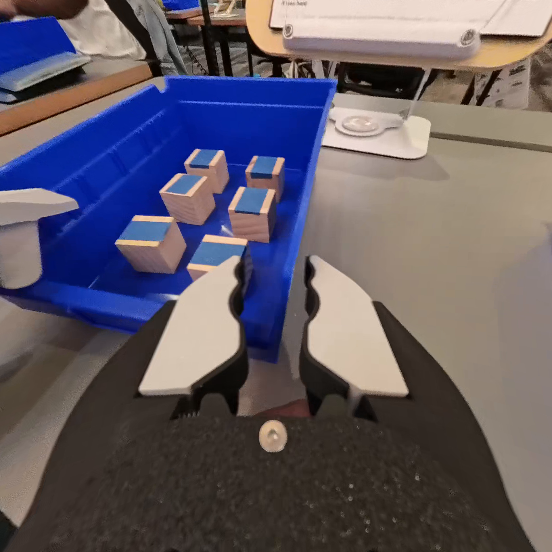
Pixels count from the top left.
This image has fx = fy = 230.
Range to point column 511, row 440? 140 mm
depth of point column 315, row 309 90 mm
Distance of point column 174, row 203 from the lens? 248 mm
